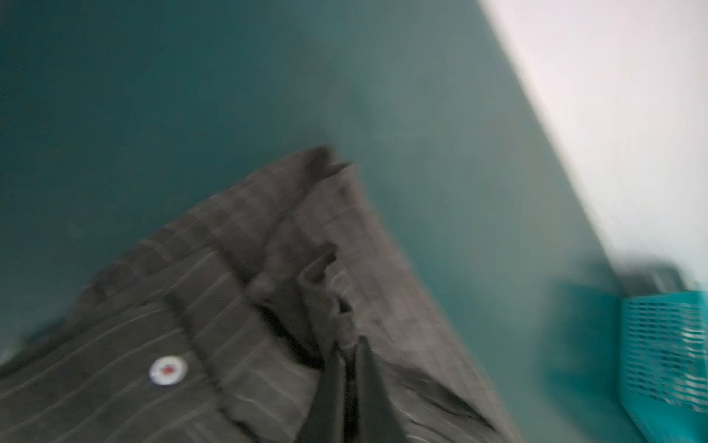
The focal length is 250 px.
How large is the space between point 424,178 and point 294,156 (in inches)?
4.81

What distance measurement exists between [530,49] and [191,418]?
20.65 inches

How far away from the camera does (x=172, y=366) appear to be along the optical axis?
0.393 feet

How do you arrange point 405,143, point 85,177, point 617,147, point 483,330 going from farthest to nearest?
point 617,147, point 483,330, point 405,143, point 85,177

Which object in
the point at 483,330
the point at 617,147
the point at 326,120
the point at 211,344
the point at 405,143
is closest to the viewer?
the point at 211,344

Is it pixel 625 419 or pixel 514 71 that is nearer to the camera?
pixel 514 71

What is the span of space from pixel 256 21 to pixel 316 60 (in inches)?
1.65

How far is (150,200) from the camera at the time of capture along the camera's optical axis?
119 mm

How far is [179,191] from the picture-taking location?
4.95 inches

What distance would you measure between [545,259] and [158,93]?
1.449 feet

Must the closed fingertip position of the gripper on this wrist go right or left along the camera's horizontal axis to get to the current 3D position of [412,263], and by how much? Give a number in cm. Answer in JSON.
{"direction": "right", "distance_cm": 5.2}

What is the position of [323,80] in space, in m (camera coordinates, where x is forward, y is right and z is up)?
(0.179, -0.019, 0.093)

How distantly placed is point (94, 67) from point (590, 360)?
0.630 meters

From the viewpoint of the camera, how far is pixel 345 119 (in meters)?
0.185

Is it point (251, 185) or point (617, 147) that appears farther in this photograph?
point (617, 147)

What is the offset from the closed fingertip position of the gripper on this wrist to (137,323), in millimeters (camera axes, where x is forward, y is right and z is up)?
(21, -98, 5)

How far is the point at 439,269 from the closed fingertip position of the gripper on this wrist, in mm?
152

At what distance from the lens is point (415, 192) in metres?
0.217

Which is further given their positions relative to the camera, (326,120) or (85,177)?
(326,120)

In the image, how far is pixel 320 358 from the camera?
153 millimetres

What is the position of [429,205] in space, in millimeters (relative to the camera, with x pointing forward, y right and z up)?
(225, 72, 11)

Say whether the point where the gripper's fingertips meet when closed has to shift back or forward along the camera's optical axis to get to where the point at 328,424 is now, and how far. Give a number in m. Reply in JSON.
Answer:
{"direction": "back", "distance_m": 0.034}

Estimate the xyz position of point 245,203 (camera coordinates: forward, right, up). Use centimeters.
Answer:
(14.3, -6.1, 0.8)

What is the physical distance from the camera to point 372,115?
20.0 cm

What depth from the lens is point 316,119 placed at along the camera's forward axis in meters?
0.172

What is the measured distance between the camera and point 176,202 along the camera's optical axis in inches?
4.91

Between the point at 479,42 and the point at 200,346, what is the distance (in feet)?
1.328
